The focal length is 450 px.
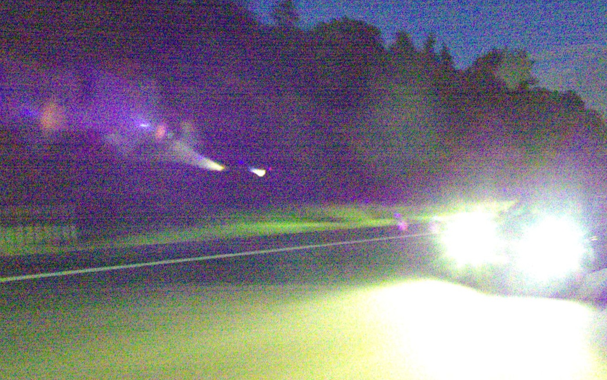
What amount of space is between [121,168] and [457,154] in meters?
24.2

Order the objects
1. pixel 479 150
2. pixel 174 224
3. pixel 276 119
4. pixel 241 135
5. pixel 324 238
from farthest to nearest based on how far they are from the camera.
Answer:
pixel 479 150 → pixel 276 119 → pixel 241 135 → pixel 174 224 → pixel 324 238

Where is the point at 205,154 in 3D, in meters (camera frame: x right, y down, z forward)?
(-4.28, -1.51, 19.80)

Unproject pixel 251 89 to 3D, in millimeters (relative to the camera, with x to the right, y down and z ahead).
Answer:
(-2773, -5192, 24416)

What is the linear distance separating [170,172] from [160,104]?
490 centimetres

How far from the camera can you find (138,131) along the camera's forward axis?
18.5m

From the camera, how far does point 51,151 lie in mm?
15513

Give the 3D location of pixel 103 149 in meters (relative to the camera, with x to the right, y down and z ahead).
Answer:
(-7.47, -1.45, 17.10)

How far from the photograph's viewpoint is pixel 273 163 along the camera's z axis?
21459 mm

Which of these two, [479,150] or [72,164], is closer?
[72,164]

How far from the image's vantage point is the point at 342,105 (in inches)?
1250

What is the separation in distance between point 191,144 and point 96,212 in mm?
5501

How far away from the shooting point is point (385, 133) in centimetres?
2975

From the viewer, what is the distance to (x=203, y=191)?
57.1 ft

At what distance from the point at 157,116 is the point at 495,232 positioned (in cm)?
1648

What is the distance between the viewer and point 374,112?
32.0 m

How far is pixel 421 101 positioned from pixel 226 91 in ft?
71.7

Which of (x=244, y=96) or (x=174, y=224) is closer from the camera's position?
(x=174, y=224)

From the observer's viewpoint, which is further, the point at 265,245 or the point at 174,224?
the point at 174,224

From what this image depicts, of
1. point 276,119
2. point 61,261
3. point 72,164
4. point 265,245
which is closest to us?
point 61,261

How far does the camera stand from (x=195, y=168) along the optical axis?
1892 centimetres

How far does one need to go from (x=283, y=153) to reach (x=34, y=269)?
14348 mm

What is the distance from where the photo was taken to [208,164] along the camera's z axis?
19495 millimetres
